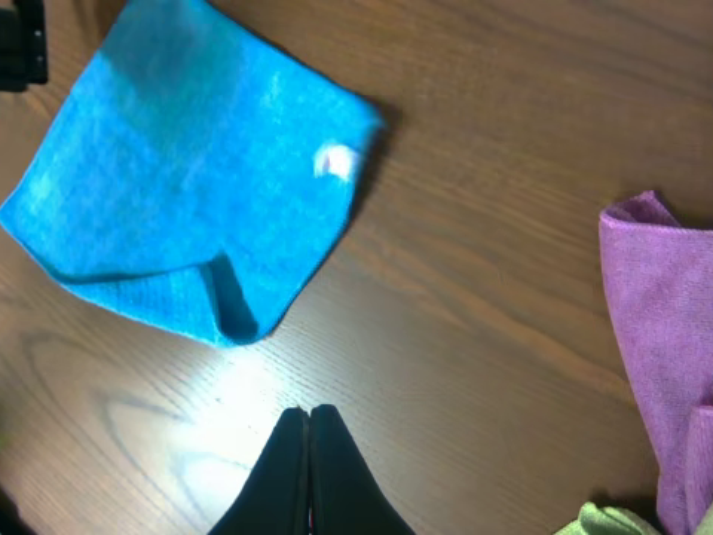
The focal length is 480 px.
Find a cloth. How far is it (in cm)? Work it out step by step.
Location: (177, 207)
Opposite edges: (114, 310), (275, 49)
Span in the image = √((275 − 114)² + (310 − 49)²) = 307 px
Actual span ≈ 26.5 cm
Distance = focal length × actual span / span in the image = 480 × 26.5 / 307 = 41.4 cm
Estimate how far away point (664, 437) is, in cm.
28.8
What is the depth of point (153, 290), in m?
0.424
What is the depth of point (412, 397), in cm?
35.4
